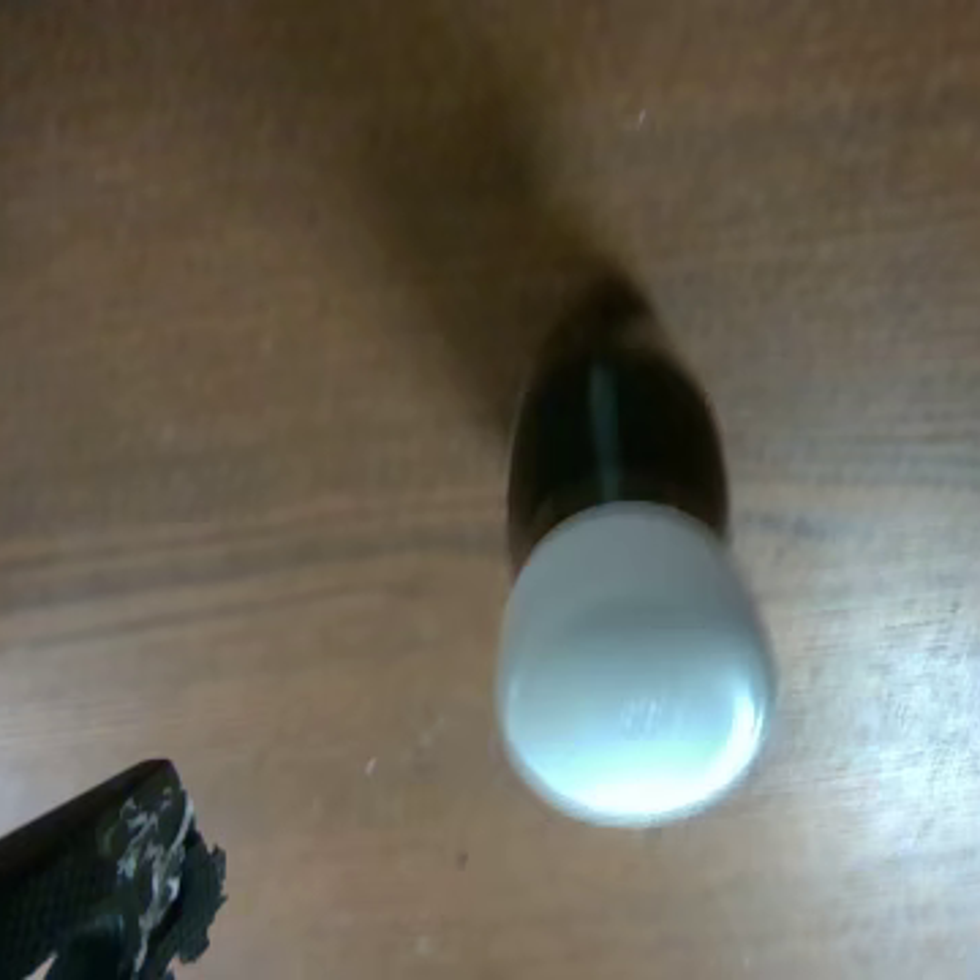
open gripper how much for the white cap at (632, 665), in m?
0.028 m
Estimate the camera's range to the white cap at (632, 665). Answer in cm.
8.8 cm
